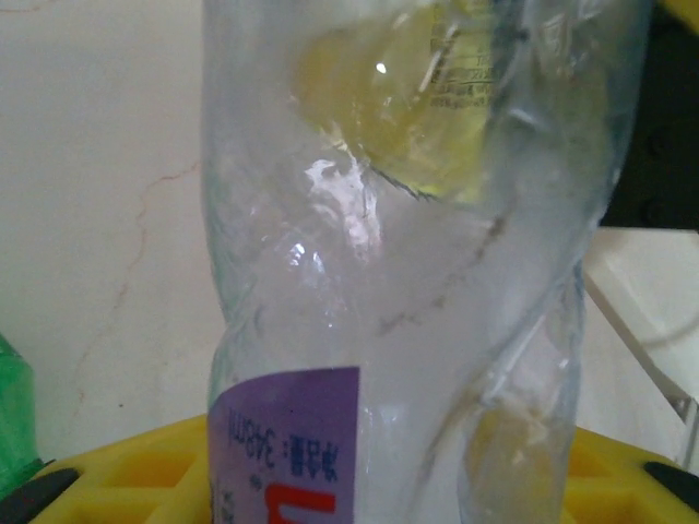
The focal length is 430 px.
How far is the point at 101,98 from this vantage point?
1.037ft

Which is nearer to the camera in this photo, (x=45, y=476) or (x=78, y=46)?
(x=45, y=476)

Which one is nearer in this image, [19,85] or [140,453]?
[140,453]

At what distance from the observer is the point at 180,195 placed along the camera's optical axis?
31.1 centimetres

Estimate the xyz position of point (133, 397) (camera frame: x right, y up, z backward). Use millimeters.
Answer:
(-118, -74, -232)

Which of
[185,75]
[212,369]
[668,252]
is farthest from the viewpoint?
[668,252]

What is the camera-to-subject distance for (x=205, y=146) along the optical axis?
345 mm

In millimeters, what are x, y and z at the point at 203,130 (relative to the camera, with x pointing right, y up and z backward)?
(-121, 108, -353)

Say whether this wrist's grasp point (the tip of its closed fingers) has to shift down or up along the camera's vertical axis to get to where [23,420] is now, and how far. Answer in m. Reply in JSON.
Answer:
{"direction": "down", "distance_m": 0.030}

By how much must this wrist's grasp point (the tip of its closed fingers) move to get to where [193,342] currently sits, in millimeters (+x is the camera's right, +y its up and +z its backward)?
(-98, -15, -170)

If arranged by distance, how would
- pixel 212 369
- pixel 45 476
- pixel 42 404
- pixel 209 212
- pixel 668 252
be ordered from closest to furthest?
pixel 45 476 < pixel 42 404 < pixel 212 369 < pixel 209 212 < pixel 668 252

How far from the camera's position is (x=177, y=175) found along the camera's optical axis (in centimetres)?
31.8

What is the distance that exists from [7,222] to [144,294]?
0.084m

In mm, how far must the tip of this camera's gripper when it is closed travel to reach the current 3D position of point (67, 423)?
190

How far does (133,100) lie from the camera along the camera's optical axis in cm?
33.1

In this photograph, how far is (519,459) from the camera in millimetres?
68

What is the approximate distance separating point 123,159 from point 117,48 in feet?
0.384

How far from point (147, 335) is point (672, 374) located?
0.658 m

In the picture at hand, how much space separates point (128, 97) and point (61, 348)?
0.667ft

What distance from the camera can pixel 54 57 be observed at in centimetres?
31.2

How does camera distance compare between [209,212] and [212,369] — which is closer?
[212,369]

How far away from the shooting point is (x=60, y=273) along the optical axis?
9.58 inches

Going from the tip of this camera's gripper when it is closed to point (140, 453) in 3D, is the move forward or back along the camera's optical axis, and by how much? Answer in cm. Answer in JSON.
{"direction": "back", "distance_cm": 2.3}

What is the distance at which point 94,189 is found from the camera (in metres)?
0.279

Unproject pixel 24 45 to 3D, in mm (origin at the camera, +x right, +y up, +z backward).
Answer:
(-233, 155, -304)

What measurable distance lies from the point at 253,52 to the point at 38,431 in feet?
0.870

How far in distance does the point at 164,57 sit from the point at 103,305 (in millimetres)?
240
